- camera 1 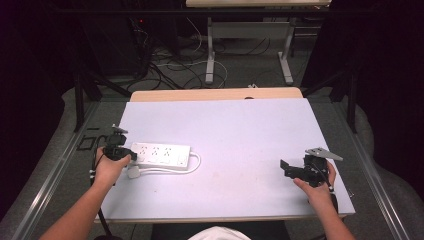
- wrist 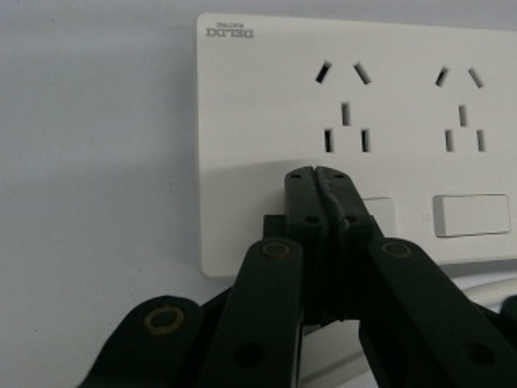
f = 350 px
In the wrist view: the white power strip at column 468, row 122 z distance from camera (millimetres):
120
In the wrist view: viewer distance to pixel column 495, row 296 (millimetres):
116
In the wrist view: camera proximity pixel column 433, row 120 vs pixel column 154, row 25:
pixel column 433, row 120
